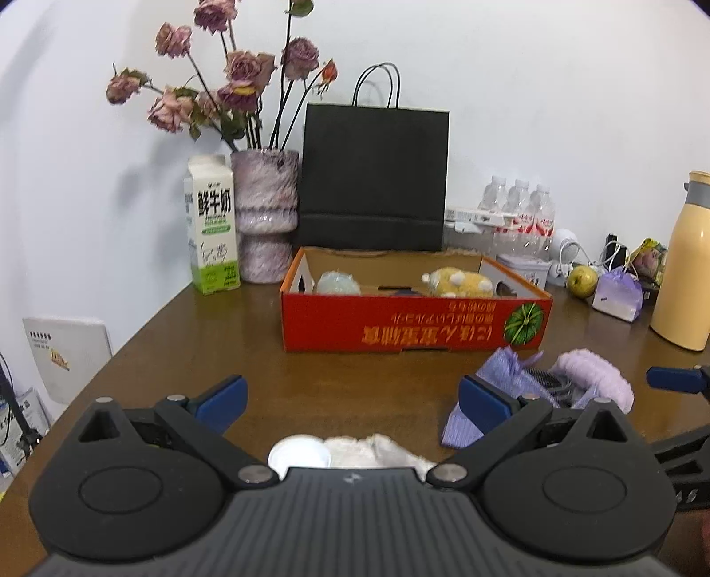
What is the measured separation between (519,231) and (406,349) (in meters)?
0.456

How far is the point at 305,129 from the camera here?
1.680 feet

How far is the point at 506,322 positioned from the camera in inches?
14.33

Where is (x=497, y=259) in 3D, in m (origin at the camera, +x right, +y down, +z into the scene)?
(0.295, -0.075, 0.633)

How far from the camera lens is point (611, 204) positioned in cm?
68.2

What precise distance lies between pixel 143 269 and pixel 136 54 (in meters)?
0.535

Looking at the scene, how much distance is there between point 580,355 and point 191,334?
45.7cm

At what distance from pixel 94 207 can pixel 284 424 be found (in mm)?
751

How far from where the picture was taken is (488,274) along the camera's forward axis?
0.541m

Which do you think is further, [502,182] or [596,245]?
[596,245]

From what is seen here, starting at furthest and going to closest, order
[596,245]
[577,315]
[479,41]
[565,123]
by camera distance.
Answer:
[596,245], [565,123], [479,41], [577,315]

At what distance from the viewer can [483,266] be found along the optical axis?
1.840 feet

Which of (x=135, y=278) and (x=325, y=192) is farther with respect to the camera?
(x=135, y=278)

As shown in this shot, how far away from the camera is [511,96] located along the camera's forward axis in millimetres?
589

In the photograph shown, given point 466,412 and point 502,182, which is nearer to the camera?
point 466,412

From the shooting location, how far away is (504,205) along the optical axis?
0.654 metres

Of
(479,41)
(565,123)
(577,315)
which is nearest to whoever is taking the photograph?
(577,315)

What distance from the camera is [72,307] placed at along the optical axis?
685 millimetres

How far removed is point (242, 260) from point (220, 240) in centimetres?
7.3

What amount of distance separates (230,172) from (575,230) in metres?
0.804

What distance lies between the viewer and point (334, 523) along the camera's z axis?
0.046 m

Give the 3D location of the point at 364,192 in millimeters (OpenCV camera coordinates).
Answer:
(18, -177, 549)

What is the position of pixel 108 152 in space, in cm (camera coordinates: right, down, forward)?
(-57.9, -33.8, 56.9)
